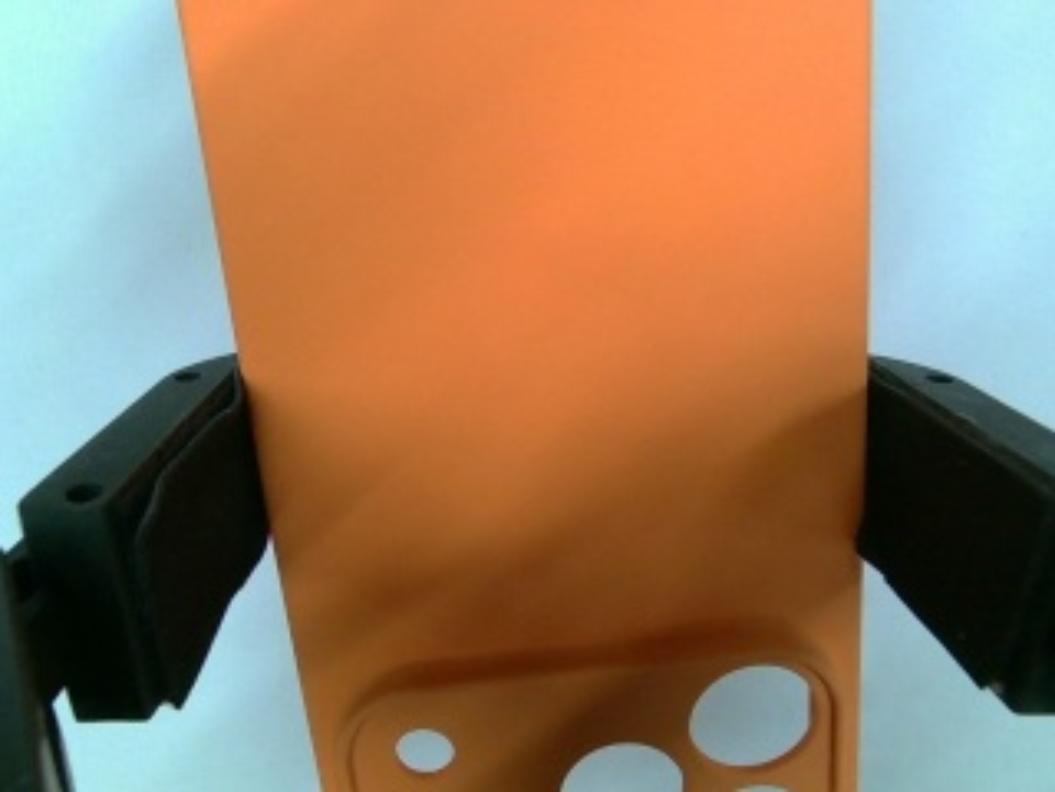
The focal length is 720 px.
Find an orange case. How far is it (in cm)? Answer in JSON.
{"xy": [542, 189], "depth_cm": 7.4}
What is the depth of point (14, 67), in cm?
13.3
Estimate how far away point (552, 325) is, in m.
0.08
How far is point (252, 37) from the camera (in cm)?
7.0
